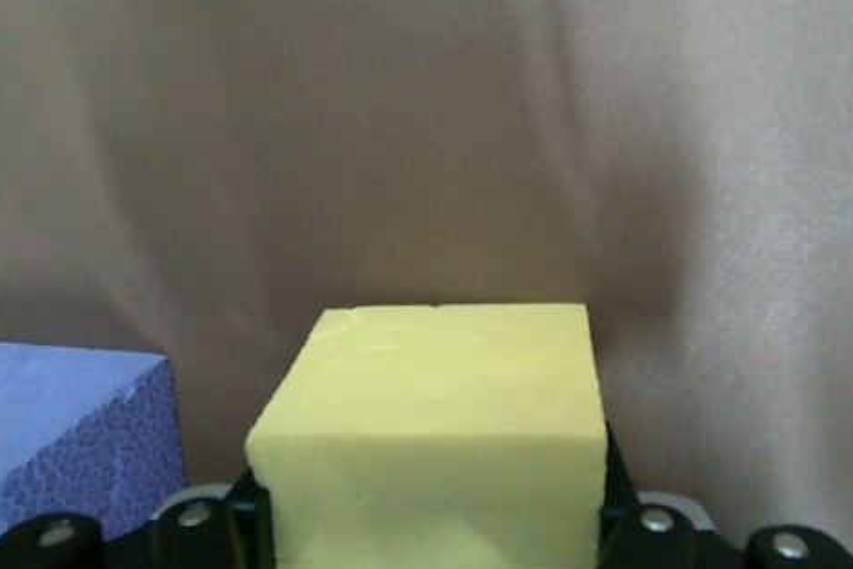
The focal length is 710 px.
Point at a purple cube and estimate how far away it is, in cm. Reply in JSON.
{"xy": [20, 431], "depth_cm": 15.9}
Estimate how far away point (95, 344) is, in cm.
19.8
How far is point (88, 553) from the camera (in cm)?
10.3
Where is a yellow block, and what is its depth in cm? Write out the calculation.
Pixel: (424, 449)
Edges: (253, 469), (602, 469)
Apparent size = 602 - 253 = 349 px
Real size: about 6.0 cm
Distance from the camera = focal length * real size / apparent size = 710 * 6.0 / 349 = 12.2 cm
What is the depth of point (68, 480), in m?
0.160
